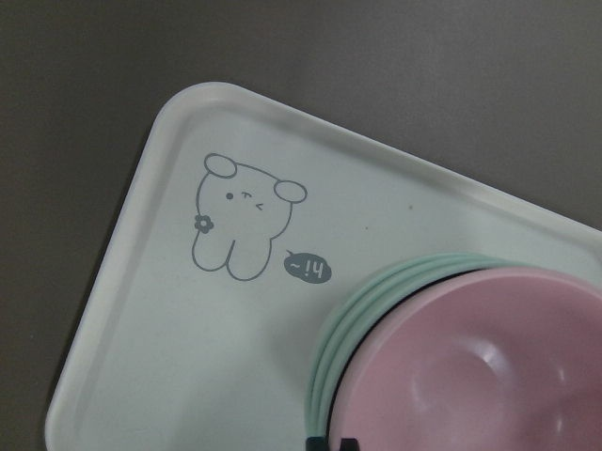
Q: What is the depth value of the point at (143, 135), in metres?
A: 0.231
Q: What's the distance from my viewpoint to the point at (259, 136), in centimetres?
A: 24.0
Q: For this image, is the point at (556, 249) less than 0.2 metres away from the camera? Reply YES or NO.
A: NO.
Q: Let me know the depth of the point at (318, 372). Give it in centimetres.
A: 23.2
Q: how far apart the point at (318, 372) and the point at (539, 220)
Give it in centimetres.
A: 16.4
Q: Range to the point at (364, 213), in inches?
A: 9.9
